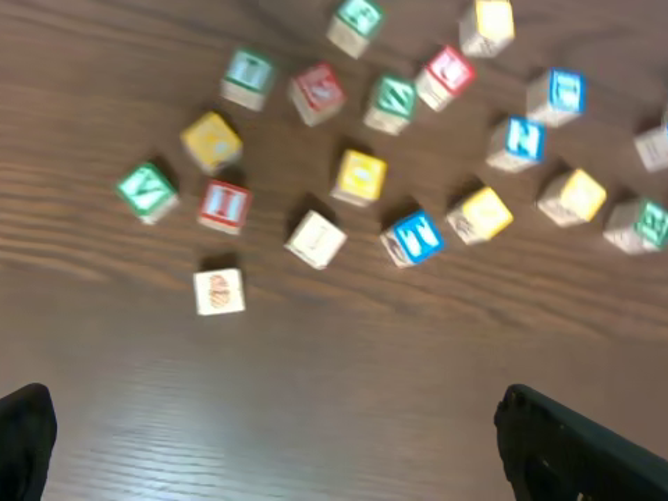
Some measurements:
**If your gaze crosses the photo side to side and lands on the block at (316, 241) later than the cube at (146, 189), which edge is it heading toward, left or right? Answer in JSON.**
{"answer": "right"}

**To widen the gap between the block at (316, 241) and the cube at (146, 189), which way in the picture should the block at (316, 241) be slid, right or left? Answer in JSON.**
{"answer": "right"}

